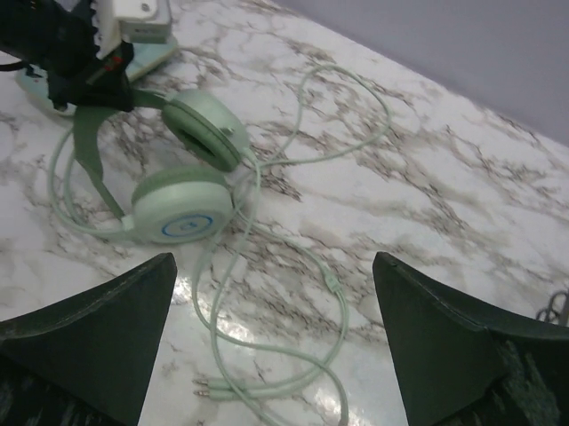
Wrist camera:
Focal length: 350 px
Identify the one closer to the camera: the spot at (220, 213) or the spot at (427, 50). -> The spot at (220, 213), it seems.
Given the spot at (482, 177) and the spot at (148, 358), return the one closer to the camera. -> It looks like the spot at (148, 358) is nearer.
The spot at (165, 225) is how far from the camera? Roughly is fine. -> Its depth is about 32 centimeters.
Which one's further back, the spot at (108, 239) or the spot at (95, 299)? -> The spot at (108, 239) lies farther out.
For the log: distance between the spot at (220, 213) and the spot at (427, 50)? Roughly is fine. -> About 45 centimeters.
